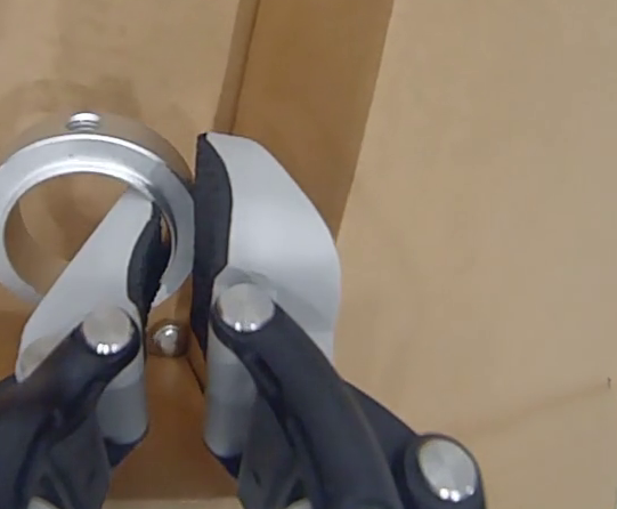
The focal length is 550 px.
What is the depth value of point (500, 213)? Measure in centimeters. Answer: Close to 15.6 cm.
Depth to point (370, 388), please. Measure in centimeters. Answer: It's roughly 14.3 cm from the lens.
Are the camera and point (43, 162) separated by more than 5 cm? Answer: yes
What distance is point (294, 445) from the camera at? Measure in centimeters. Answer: 7.8 cm, roughly.
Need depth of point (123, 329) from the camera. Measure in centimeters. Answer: Somewhere near 8.2 cm.
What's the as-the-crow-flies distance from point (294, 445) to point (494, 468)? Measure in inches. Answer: Around 5.6 in.
